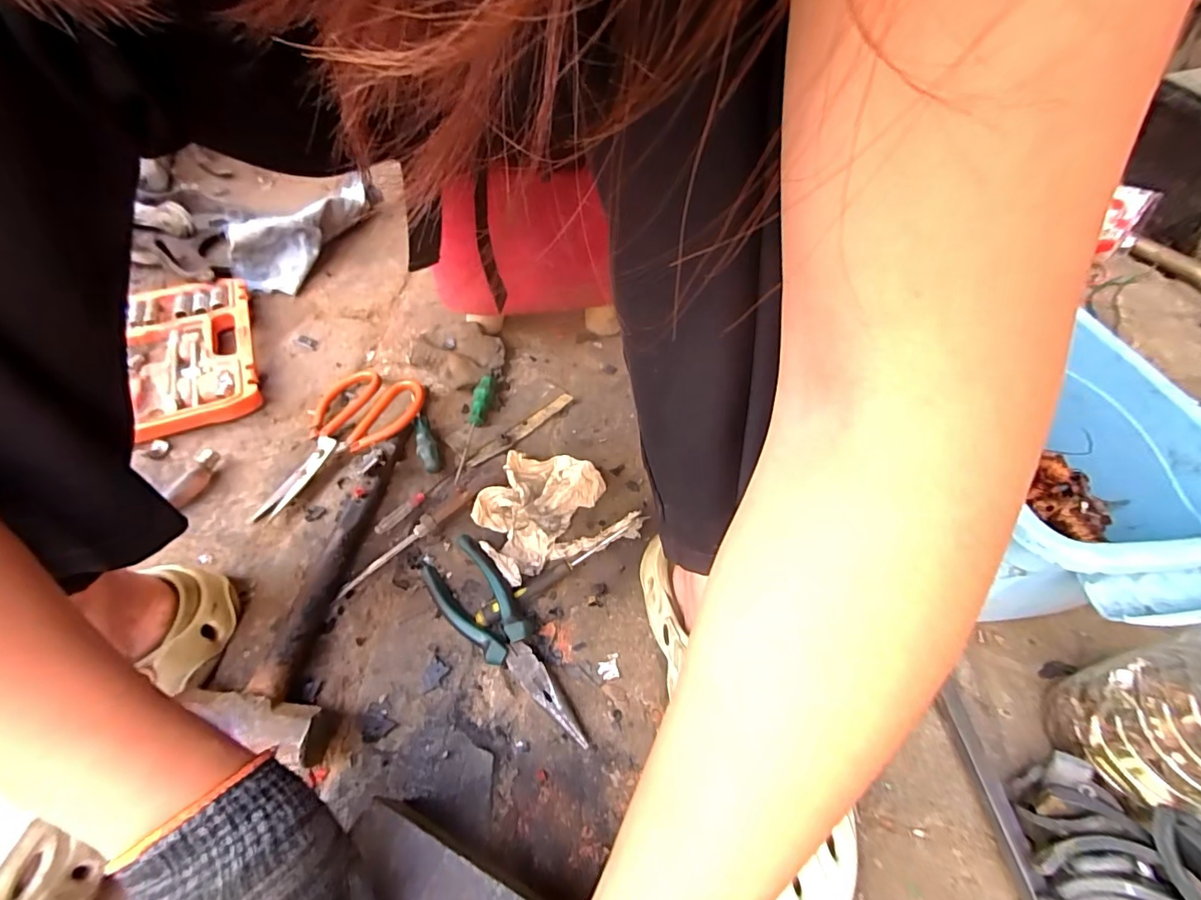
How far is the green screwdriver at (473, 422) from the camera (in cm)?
54.1
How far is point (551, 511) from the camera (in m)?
0.459
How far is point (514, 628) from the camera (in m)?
0.391
